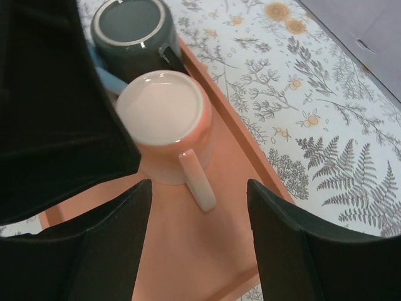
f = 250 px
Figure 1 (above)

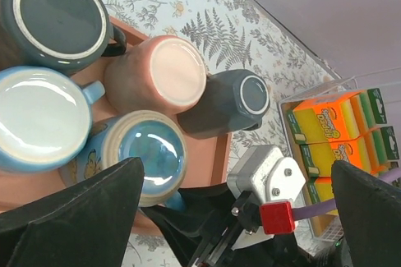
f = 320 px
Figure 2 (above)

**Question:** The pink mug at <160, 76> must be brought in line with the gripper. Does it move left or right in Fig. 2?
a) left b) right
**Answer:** b)

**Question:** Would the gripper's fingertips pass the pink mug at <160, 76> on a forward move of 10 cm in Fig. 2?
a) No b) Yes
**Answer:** a)

